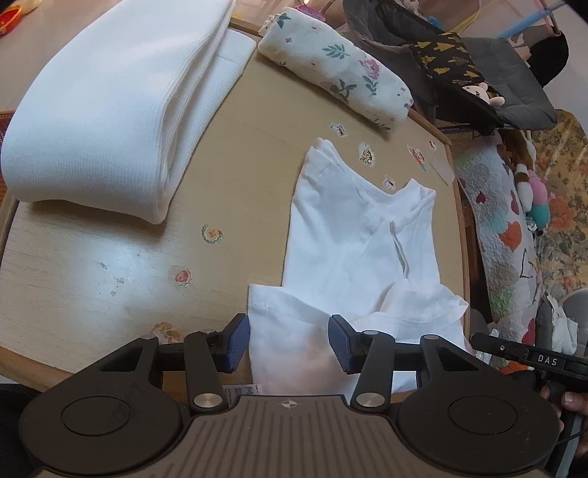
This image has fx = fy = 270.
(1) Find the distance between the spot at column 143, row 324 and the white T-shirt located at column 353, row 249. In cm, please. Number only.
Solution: 16.9
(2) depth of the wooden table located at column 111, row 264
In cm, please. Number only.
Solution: 14.3
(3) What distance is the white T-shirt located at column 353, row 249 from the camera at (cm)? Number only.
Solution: 22.6
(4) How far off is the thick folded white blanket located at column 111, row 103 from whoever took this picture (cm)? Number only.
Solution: 9.7
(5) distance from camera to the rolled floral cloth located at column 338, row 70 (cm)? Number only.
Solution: 22.8
